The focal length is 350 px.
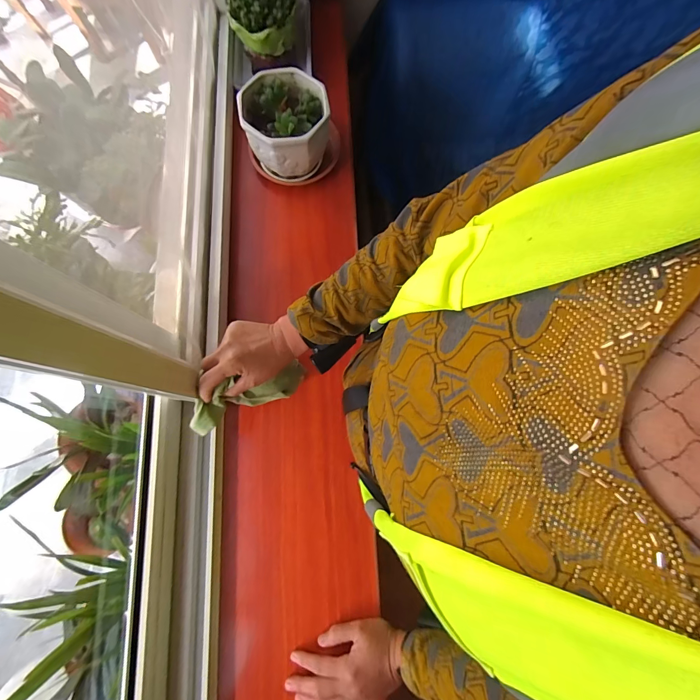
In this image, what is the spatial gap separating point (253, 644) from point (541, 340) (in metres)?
0.605

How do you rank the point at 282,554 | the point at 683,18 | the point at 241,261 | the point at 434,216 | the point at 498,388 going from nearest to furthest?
the point at 498,388 < the point at 434,216 < the point at 282,554 < the point at 241,261 < the point at 683,18

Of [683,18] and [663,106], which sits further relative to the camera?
[683,18]

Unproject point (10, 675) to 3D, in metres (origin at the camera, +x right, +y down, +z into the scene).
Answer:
(-1.191, 1.138, 1.226)

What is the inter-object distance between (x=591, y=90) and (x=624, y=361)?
1.122 meters

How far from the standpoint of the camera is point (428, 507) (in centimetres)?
26.9

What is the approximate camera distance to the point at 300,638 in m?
0.516

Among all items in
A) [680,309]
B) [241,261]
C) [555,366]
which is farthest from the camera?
[241,261]

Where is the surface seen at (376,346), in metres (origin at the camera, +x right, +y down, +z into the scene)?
(0.036, -0.005, 0.481)

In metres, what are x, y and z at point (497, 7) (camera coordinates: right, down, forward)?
(0.337, -0.787, 0.820)

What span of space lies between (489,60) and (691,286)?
0.978 meters

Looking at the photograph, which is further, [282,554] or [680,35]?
[680,35]

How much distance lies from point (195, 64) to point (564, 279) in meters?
0.661

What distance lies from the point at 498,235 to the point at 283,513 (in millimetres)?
508

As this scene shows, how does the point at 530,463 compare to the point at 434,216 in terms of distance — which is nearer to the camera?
the point at 530,463

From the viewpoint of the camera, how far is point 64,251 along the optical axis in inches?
43.97

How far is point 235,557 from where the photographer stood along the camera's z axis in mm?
561

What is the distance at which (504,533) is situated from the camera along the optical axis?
0.714 ft

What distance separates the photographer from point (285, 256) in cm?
67.0

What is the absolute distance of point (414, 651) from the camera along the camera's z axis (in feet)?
1.480

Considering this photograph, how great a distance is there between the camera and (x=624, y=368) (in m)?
0.171

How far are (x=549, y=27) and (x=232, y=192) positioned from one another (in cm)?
82.6

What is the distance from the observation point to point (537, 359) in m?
0.209
